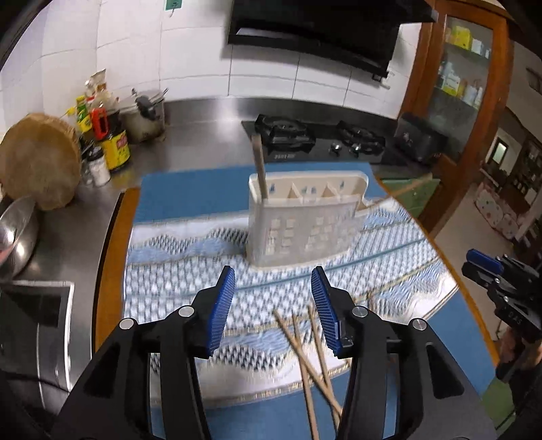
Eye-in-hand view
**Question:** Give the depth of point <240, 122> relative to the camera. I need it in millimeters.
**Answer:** approximately 906 mm

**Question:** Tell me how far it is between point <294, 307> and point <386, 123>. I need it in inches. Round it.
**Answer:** approximately 55 in

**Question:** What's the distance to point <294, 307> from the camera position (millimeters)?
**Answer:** approximately 299 mm

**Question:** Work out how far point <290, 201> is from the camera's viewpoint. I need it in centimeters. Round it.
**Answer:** approximately 25 cm

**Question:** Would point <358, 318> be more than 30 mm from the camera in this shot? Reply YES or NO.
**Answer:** YES

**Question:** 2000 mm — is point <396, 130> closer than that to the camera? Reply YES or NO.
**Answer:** YES

